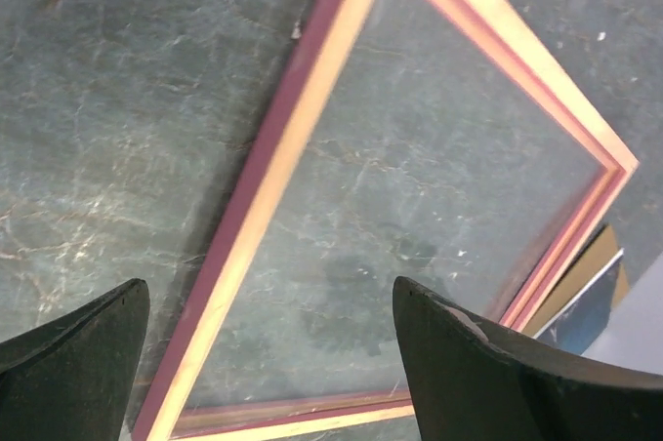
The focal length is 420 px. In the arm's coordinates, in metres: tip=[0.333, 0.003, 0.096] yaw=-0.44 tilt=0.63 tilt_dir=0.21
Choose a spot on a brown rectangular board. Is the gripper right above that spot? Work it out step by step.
Brown rectangular board: at (171, 433)
Where the gripper would land: (183, 198)
Offset right in the picture: about -0.030 m
Offset up in the picture: about -0.162 m
Picture right, in the arm's axes = (cos(yaw), sin(yaw)) = (cos(-0.44), sin(-0.44)) = (0.905, -0.426)
Picture up, in the arm's axes = (-sin(yaw), cos(yaw)) = (0.426, 0.905)
Move = offset right * picture right + offset up * picture up = -0.030 * (0.905, -0.426) + (-0.162) * (0.426, 0.905) = (-0.096, -0.134) m
New position = tip + move = (0.333, 0.003) + (-0.096, -0.134) = (0.237, -0.131) m
Length of the move = sqrt((-0.096)^2 + (-0.134)^2) = 0.165 m
Lined up (within 0.02 m)? 0.165 >= 0.02, so no
